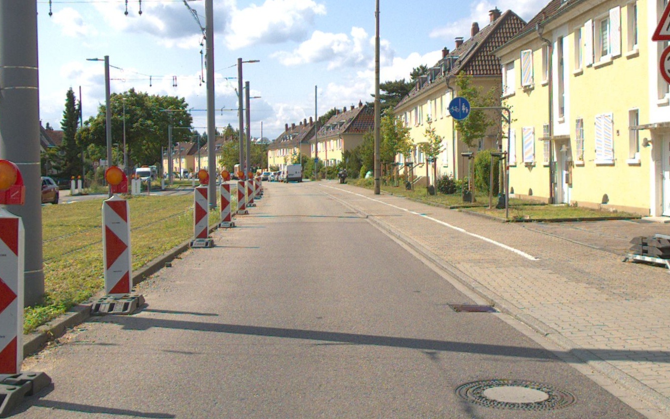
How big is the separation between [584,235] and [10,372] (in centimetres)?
1369

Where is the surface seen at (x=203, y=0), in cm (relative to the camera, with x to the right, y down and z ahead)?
(-461, -698, 2803)

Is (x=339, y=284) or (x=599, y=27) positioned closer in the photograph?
(x=339, y=284)

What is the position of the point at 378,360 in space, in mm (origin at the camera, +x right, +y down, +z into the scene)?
(354, 1176, 6615)

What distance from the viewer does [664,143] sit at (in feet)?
68.9

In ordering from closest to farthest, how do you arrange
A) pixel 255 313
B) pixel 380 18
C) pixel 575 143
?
pixel 255 313 → pixel 575 143 → pixel 380 18

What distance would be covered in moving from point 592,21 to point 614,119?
3.40 metres

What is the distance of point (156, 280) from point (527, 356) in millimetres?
6154

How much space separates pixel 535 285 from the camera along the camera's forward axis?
1046 centimetres

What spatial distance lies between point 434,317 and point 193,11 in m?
21.8

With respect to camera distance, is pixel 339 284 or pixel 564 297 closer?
pixel 564 297

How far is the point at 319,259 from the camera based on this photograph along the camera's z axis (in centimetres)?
1406

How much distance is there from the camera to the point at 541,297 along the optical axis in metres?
9.57

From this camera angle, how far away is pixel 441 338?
295 inches

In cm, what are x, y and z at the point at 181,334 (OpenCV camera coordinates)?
(-144, 112, 762)

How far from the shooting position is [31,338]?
5.45 m

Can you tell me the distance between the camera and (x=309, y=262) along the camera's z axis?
13696 millimetres

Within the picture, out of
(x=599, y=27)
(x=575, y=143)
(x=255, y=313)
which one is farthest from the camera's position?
(x=575, y=143)

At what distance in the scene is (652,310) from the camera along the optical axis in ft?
28.2

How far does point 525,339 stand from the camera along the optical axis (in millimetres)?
7436

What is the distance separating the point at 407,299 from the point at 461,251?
15.8ft

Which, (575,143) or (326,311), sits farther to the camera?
(575,143)

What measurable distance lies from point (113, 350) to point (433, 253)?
331 inches
